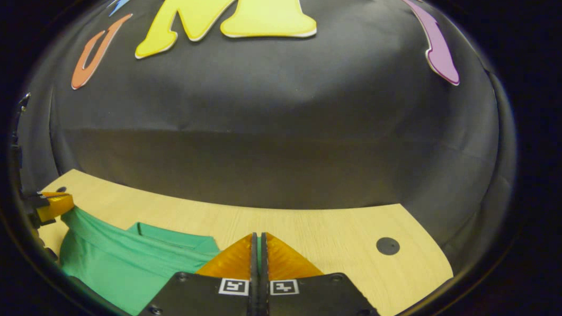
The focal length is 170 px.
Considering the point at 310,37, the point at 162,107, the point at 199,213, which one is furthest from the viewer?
the point at 199,213

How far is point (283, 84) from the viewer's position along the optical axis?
0.205 metres

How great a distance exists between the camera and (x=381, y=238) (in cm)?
24.5

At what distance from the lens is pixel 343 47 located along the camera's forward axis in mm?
182

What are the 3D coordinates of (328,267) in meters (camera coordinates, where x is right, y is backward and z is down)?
(0.077, -0.192, 0.182)

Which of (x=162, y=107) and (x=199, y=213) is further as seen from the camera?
(x=199, y=213)

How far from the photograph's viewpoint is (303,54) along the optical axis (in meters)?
0.191

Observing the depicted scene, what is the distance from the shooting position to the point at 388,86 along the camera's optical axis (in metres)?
0.199

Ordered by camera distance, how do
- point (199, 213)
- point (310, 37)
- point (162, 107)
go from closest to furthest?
point (310, 37)
point (162, 107)
point (199, 213)

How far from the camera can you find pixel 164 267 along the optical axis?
0.136m

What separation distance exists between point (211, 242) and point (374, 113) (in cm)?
33.4

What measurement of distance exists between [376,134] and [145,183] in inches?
18.17

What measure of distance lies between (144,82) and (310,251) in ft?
1.407

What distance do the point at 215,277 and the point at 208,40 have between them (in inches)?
12.29

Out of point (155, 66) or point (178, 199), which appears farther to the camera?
point (178, 199)

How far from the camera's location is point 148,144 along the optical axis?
23.2 cm

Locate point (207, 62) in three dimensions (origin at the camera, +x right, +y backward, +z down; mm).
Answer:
(-102, -193, -161)

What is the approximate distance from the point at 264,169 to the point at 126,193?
34.7 cm

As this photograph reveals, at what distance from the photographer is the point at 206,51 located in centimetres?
18.7

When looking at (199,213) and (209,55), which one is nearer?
(209,55)

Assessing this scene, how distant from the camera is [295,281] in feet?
0.201

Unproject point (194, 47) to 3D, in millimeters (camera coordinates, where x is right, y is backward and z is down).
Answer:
(-128, -184, -201)

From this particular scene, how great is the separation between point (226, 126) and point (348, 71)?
0.646ft
